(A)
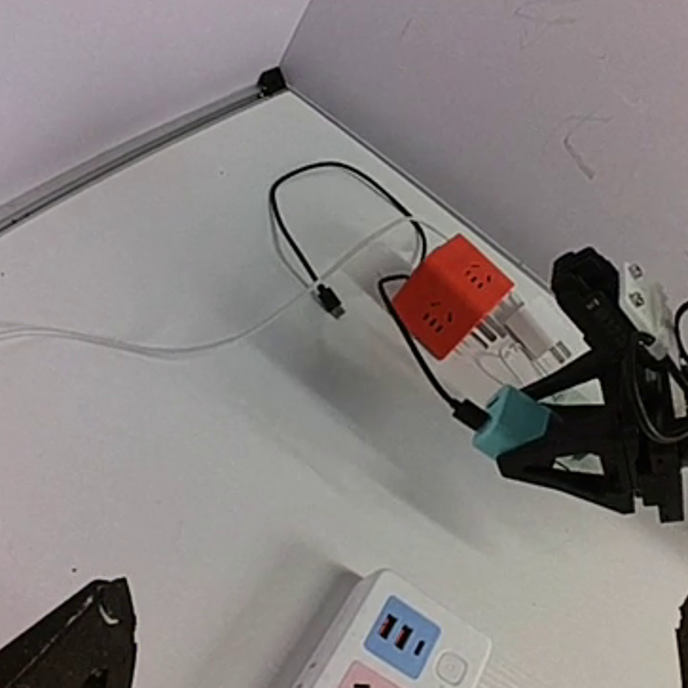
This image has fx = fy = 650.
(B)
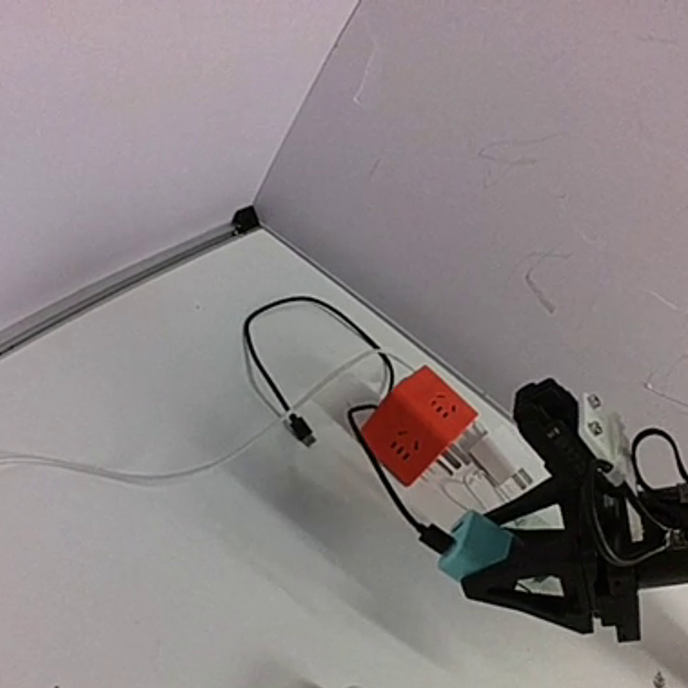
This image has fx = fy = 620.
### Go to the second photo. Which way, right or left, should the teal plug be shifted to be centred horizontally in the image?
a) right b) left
b)

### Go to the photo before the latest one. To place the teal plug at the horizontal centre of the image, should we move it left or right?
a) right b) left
b)

